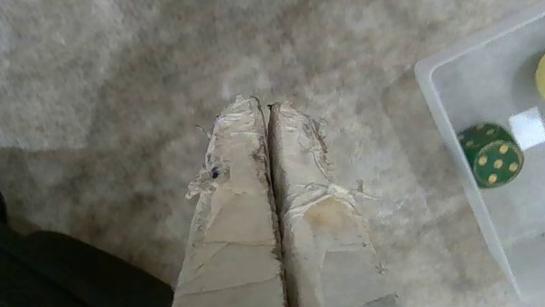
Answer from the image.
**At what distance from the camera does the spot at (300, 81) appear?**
around 493 mm

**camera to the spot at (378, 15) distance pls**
around 477 mm

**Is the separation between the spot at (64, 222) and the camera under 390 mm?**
no

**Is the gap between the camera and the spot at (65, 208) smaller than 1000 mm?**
yes

